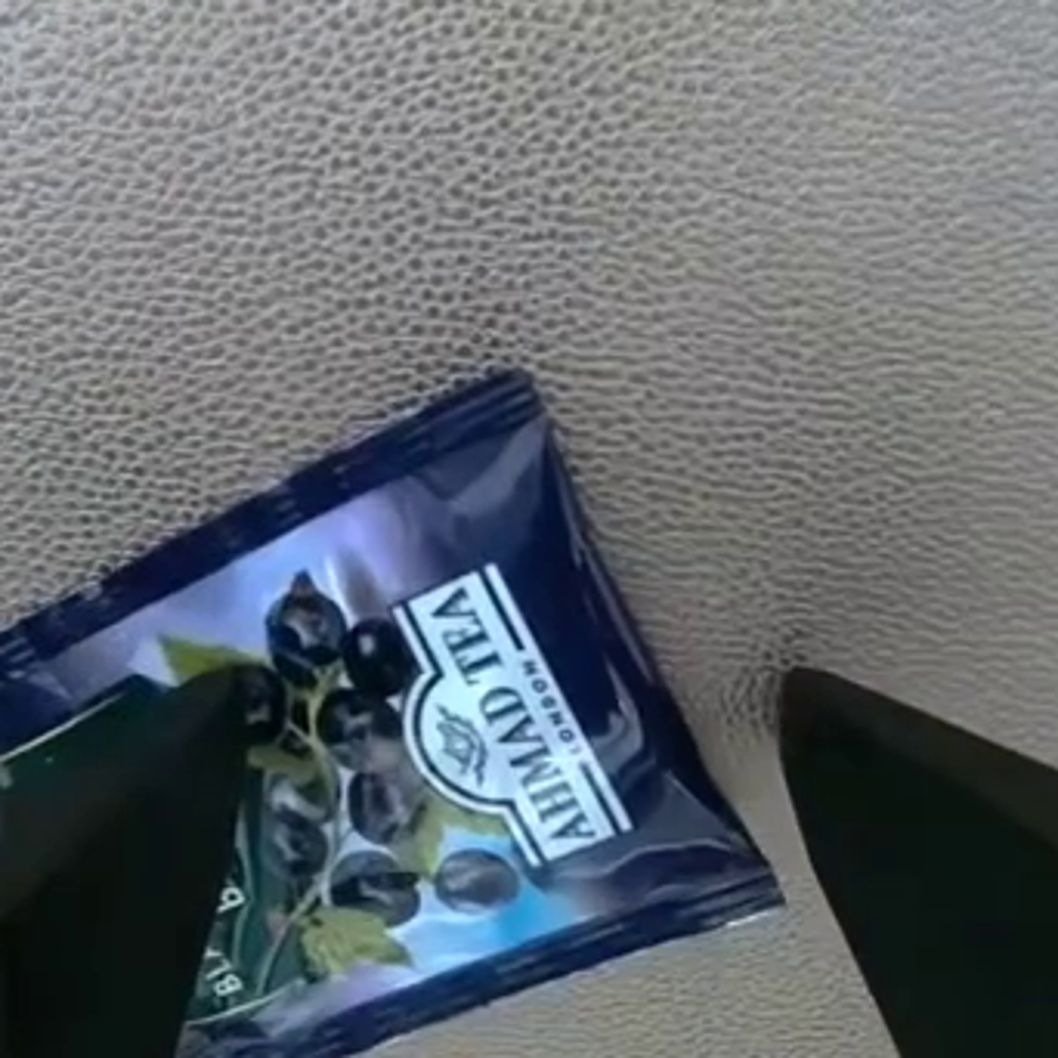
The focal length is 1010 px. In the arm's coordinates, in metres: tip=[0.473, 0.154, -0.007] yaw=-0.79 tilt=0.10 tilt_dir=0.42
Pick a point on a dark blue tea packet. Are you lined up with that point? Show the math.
Dark blue tea packet: at (363, 759)
Where the gripper would land: (521, 721)
Gap right in the image ≈ -0.017 m
Gap up in the image ≈ -0.001 m
Image right, in the arm's axes = (cos(yaw), sin(yaw)) = (cos(-0.79), sin(-0.79)) = (0.704, -0.710)
Image up, in the arm's axes = (-sin(yaw), cos(yaw)) = (0.710, 0.704)
Move = gap right × image right + gap up × image up = -0.017 × (0.704, -0.710) + (-0.001) × (0.710, 0.704) = (-0.013, 0.011) m
Goal = tip + move = (0.473, 0.154) + (-0.013, 0.011) = (0.460, 0.165) m
Distance to move = √((-0.013)² + 0.011²) = 0.017 m
Lined up (within 0.02 m)? 0.017 < 0.02, so yes
